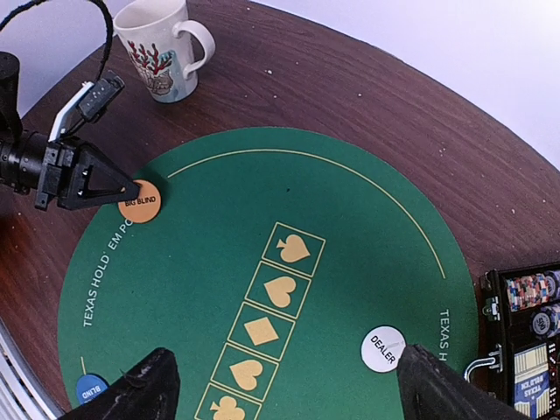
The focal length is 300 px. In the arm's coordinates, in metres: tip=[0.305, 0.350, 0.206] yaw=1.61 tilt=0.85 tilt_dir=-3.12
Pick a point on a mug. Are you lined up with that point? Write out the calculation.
Mug: pixel (154, 30)
Where the gripper would land if lowered straight down: (283, 349)
Offset right in the image ≈ -0.142 m
Offset up in the image ≈ 0.305 m
Image right, in the arm's axes = (cos(yaw), sin(yaw)) = (cos(1.61), sin(1.61)) = (-0.039, 0.999)
Image up, in the arm's axes = (-sin(yaw), cos(yaw)) = (-0.999, -0.039)
Move = offset right · image right + offset up · image up = -0.142 · (-0.039, 0.999) + 0.305 · (-0.999, -0.039) = (-0.299, -0.154) m
Target = tip + move = (0.305, 0.350) + (-0.299, -0.154) = (0.006, 0.196) m
Length of the move = √((-0.299)² + (-0.154)²) = 0.336 m
Lined up (within 0.02 m)? 0.336 ≥ 0.02, so no
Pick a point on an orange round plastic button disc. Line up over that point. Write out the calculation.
Orange round plastic button disc: pixel (143, 209)
Where the gripper would land if lowered straight down: (283, 349)
Offset right in the image ≈ -0.157 m
Offset up in the image ≈ 0.141 m
Image right, in the arm's axes = (cos(yaw), sin(yaw)) = (cos(1.61), sin(1.61)) = (-0.039, 0.999)
Image up, in the arm's axes = (-sin(yaw), cos(yaw)) = (-0.999, -0.039)
Move = offset right · image right + offset up · image up = -0.157 · (-0.039, 0.999) + 0.141 · (-0.999, -0.039) = (-0.135, -0.162) m
Target = tip + move = (0.305, 0.350) + (-0.135, -0.162) = (0.170, 0.188) m
Length of the move = √((-0.135)² + (-0.162)²) = 0.211 m
Already lined up (within 0.02 m)? 0.211 ≥ 0.02, so no
